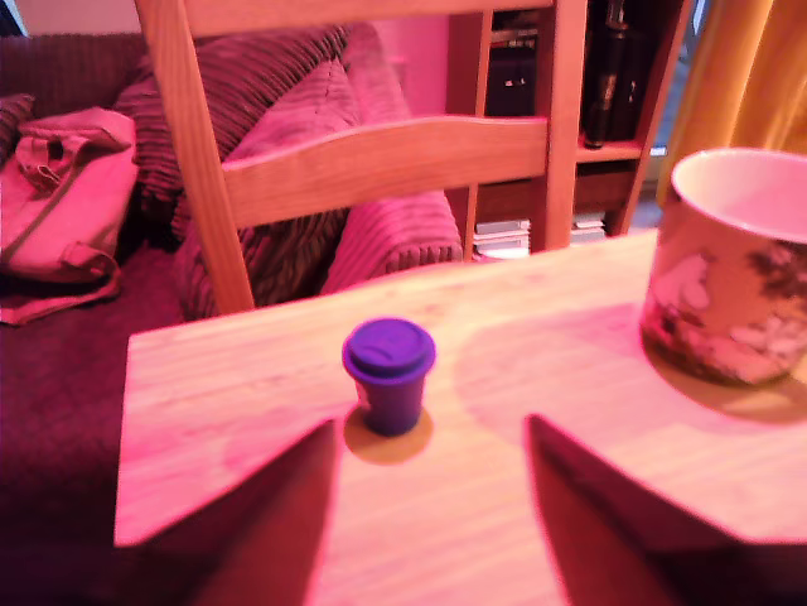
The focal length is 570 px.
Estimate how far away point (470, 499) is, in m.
0.213
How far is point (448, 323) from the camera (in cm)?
29.3
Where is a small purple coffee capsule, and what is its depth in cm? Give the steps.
Pixel: (388, 374)
Edge pixels: (343, 363), (424, 385)
Size in pixels = √((424 − 343)² + (385 − 363)²) = 84 px
Physical size ≈ 3.1 cm
Depth = focal length × physical size ÷ size in pixels = 570 × 3.1 ÷ 84 = 21.0 cm
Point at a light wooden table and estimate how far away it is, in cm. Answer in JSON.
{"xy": [251, 379], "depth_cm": 26.4}
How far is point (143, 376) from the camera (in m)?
0.266
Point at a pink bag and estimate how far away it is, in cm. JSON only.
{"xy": [62, 203], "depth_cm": 85.4}
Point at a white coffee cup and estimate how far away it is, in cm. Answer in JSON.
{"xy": [739, 264], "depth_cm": 21.8}
